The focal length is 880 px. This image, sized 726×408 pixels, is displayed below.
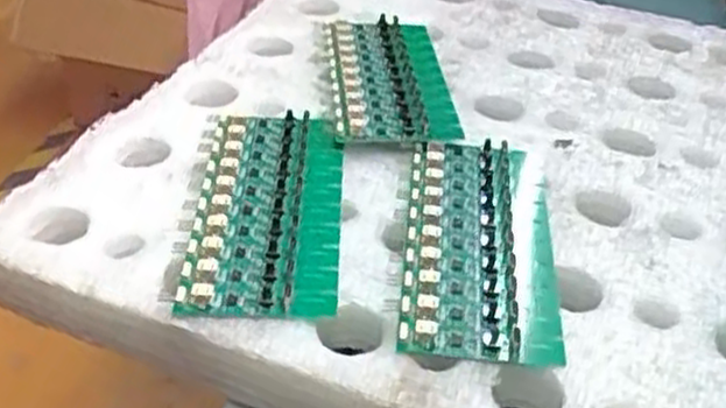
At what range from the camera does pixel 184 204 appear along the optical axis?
0.385m

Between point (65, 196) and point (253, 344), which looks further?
point (65, 196)

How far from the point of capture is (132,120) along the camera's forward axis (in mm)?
443

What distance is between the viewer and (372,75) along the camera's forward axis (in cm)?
47.0

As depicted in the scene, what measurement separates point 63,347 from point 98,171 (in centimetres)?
107.0

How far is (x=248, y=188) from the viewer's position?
39.4 cm

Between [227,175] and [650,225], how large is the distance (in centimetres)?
19.0

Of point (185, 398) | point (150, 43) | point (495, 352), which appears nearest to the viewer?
point (495, 352)

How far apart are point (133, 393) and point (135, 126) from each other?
99.0 cm

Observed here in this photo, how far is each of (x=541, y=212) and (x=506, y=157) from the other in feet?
0.130

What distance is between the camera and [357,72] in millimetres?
473

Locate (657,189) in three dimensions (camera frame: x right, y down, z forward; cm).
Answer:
(14.0, -0.7, 41.4)

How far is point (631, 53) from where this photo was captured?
0.521 metres

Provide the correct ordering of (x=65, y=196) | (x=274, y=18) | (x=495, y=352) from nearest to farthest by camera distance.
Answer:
(x=495, y=352), (x=65, y=196), (x=274, y=18)

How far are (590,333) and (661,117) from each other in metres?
0.179

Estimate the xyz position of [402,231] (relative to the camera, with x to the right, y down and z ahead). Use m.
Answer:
(0.017, 0.012, 0.374)

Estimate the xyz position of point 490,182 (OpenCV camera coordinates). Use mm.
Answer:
(58, -10, 401)

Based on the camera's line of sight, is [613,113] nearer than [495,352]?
No

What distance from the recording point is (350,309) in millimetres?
345

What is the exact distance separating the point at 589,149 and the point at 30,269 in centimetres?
26.4

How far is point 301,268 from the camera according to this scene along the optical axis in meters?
0.356

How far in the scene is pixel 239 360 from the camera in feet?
1.075

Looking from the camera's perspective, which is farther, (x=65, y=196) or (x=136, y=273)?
(x=65, y=196)
